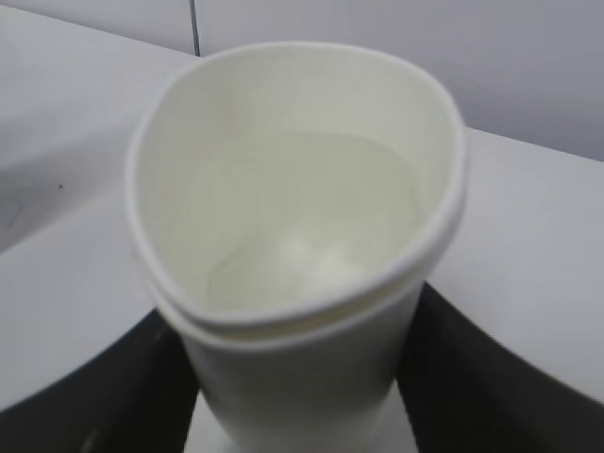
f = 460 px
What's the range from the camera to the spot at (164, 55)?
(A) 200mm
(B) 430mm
(B)
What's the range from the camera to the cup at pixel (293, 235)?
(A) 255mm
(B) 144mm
(B)
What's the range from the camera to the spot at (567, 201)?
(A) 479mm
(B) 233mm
(B)
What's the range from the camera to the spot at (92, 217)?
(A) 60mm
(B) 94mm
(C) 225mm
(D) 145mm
(C)
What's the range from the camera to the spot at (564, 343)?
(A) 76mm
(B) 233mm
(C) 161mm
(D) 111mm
(C)
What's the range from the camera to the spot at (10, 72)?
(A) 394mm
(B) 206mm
(A)
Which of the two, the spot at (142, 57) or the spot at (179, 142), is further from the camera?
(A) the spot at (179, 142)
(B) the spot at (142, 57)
(B)
